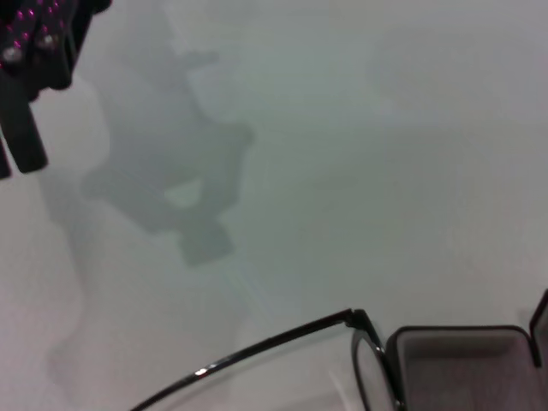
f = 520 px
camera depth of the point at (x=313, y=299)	28.5 cm.
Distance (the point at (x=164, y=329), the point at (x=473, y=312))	16.9 cm.
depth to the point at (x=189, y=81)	35.1 cm.
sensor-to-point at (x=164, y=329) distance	27.1 cm.
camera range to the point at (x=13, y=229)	29.1 cm.
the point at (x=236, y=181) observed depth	31.7 cm.
